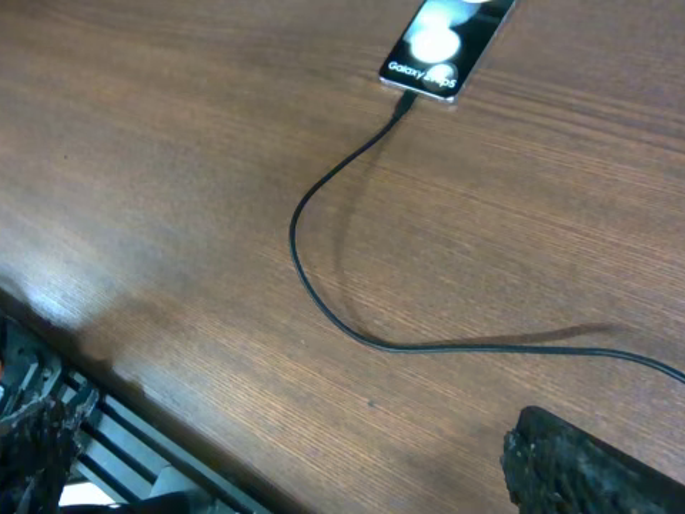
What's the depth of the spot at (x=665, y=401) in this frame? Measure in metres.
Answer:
0.289 meters, roughly.
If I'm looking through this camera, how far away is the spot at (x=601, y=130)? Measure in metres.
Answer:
It's 0.344 meters away.
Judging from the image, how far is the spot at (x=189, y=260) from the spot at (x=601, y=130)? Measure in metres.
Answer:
Just about 0.331 meters.
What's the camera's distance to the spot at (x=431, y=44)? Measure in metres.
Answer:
Approximately 0.396 meters.
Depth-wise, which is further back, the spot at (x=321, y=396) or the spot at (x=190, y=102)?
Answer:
I think the spot at (x=190, y=102).
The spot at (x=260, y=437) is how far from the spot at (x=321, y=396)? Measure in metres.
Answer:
About 0.055 meters apart.
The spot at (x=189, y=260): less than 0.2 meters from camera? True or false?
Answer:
false
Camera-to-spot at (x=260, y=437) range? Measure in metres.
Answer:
Around 0.333 meters.
